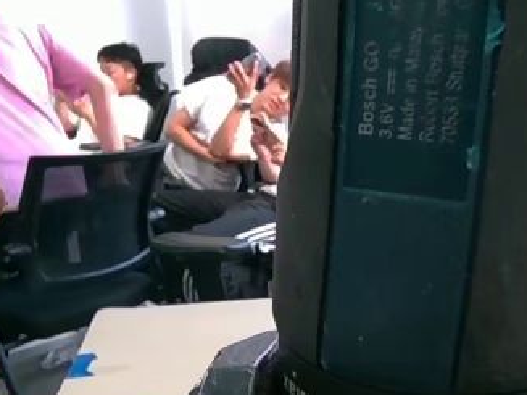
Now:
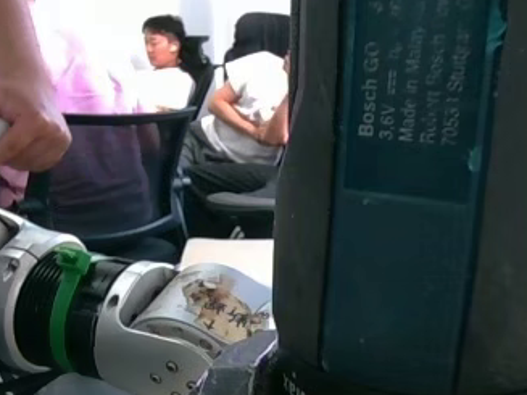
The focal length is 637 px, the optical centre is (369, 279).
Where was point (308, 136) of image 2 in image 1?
on the gripper
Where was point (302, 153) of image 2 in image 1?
on the gripper
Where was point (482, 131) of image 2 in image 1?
on the gripper
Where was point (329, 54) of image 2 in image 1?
on the gripper
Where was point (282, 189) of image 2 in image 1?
on the gripper
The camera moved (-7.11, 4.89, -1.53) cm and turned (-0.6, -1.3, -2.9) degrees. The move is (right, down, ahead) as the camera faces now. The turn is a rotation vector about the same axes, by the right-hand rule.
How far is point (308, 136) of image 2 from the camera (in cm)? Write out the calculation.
Same point in image 1: it moves with the camera, so can't triangulate
Depth ≈ 6.4 cm
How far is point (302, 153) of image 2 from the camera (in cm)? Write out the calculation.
Same point in image 1: it moves with the camera, so can't triangulate
Depth ≈ 6.5 cm
